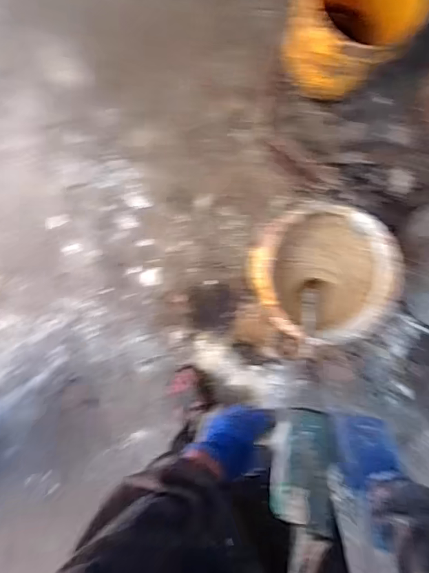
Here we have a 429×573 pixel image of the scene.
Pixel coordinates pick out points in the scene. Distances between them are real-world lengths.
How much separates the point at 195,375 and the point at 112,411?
10.02 inches

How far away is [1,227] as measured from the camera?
3.866 feet

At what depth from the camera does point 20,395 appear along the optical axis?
1.206 m

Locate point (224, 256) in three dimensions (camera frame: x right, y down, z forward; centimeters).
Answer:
(3.0, -9.0, 118.7)

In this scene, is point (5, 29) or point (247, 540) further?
point (5, 29)

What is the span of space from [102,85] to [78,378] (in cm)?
99.7

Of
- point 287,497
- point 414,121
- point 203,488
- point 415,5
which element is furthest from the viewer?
point 414,121

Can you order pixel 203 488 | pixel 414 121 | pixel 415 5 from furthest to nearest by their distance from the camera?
pixel 414 121 → pixel 415 5 → pixel 203 488

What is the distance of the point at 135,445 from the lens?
1.220 m

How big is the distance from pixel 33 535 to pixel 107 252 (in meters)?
0.781

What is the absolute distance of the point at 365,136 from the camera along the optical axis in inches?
46.01

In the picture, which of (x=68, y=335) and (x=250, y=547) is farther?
(x=68, y=335)

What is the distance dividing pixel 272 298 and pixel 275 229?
15.0 centimetres

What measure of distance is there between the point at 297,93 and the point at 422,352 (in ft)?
2.911

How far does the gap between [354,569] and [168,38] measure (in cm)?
144.6

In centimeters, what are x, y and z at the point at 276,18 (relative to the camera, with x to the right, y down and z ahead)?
(19.0, -83.3, 115.1)

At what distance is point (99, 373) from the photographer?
123.5 centimetres

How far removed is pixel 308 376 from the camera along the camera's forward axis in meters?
1.206

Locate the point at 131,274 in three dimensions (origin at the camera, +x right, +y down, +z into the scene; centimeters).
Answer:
(-23.7, -4.1, 120.7)

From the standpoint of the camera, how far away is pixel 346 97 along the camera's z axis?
1143 millimetres

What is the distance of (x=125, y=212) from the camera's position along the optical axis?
119.3 cm

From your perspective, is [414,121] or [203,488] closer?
[203,488]

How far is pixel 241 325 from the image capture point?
122.7cm
